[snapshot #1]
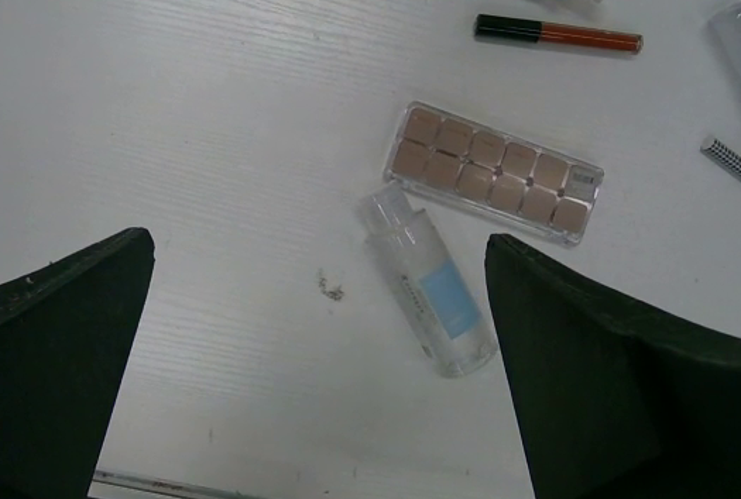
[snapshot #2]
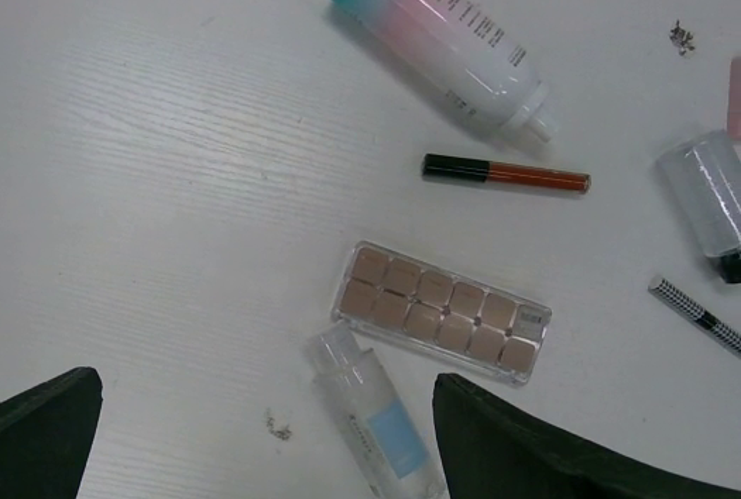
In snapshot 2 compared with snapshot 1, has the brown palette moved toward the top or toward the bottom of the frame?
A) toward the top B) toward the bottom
B
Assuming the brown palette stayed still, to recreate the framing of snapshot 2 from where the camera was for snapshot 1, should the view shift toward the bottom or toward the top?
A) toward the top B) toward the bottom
A
